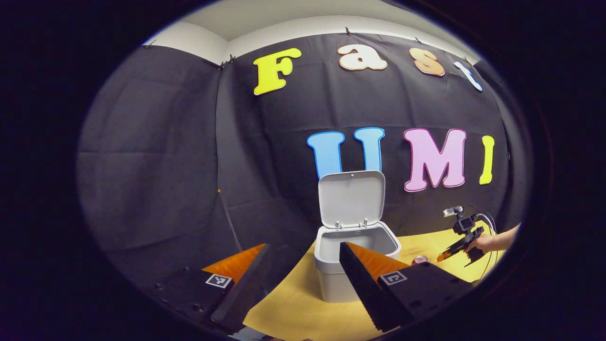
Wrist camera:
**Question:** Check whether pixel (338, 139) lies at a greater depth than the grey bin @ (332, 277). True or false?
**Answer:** True.

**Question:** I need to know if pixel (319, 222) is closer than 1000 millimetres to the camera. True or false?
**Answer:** True.

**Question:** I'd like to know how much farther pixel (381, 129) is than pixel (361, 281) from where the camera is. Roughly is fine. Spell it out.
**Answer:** Four hundred eighty-four millimetres.

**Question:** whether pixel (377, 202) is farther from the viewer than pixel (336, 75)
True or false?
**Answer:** False.

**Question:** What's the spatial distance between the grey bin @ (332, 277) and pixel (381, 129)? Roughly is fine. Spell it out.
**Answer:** Six hundred twenty millimetres.

